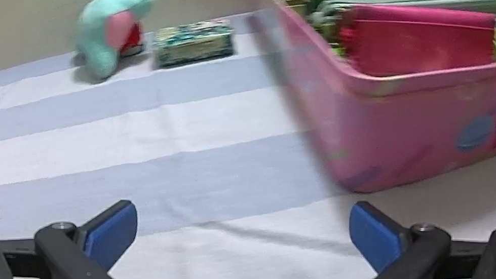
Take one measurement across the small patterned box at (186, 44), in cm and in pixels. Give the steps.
Physical span ≈ 7.7 cm
Edges: (152, 50), (234, 36)
Span in pixels = sqrt((234 - 152)^2 + (50 - 36)^2) = 83 px
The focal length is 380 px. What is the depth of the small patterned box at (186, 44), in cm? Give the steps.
Depth = focal length * physical span / span in pixels = 380 * 7.7 / 83 = 35.3 cm
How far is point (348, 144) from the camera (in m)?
0.19
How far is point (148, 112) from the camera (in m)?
0.29
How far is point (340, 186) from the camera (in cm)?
20.9
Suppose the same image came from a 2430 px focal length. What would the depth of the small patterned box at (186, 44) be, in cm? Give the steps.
Depth = focal length * physical span / span in pixels = 2430 * 7.7 / 83 = 225.4 cm
